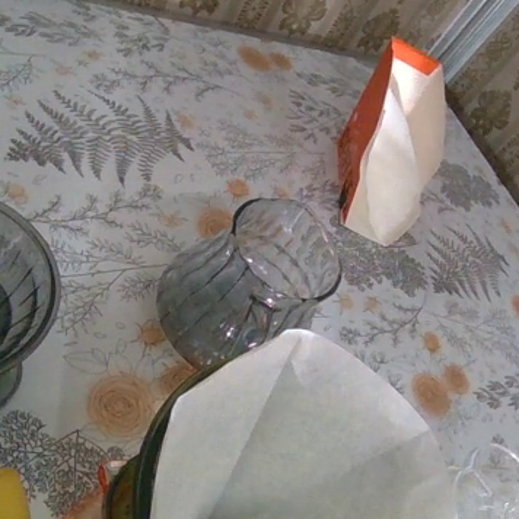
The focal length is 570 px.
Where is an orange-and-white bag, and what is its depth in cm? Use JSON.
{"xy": [389, 147], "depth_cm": 50.0}
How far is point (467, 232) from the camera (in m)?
0.657
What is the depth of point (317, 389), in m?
0.202
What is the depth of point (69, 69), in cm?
47.2
